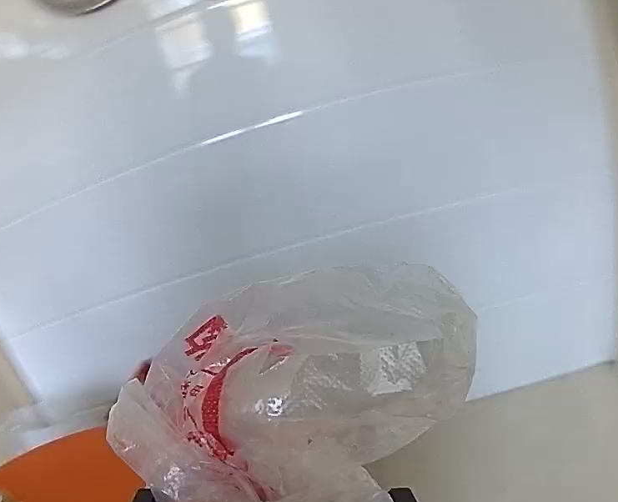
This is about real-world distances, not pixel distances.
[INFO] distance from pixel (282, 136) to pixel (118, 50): 44 centimetres
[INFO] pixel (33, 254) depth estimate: 125 centimetres
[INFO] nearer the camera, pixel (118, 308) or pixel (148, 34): pixel (148, 34)
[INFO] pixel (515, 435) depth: 128 centimetres
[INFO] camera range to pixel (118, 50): 109 centimetres
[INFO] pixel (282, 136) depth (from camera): 119 centimetres
